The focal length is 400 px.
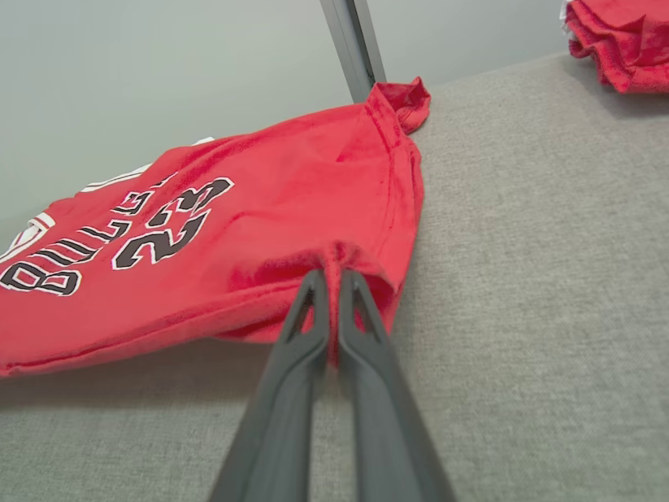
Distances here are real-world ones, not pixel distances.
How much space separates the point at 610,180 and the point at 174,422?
0.237 m

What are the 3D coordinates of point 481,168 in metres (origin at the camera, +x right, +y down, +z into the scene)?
(0.087, -0.049, 0.235)

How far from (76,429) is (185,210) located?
164 mm

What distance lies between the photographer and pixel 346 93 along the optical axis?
687 mm

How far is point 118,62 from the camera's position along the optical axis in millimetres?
710

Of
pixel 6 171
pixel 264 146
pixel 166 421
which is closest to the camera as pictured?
pixel 166 421

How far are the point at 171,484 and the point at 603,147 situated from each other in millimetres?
267

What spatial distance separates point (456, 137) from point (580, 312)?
0.529ft

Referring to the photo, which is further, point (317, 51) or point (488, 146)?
point (317, 51)

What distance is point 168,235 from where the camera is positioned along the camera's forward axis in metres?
0.281

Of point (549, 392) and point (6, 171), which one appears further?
point (6, 171)

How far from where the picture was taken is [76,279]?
0.886ft

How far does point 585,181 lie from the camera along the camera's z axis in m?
0.199

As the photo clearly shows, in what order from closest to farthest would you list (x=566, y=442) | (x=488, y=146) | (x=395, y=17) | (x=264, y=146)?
(x=566, y=442) < (x=488, y=146) < (x=264, y=146) < (x=395, y=17)

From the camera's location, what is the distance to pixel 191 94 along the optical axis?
2.395 ft

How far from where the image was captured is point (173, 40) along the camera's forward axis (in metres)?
0.672

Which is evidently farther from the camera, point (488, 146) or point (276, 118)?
point (276, 118)

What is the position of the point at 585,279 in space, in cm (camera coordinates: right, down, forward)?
(10.1, 1.1, 15.8)

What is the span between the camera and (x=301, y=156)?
0.298 meters

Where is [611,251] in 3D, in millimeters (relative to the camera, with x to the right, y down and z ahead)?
(116, 0, 163)

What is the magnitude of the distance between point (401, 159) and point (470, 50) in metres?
0.480

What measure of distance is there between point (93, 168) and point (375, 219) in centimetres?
88.7

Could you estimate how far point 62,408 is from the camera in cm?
20.6
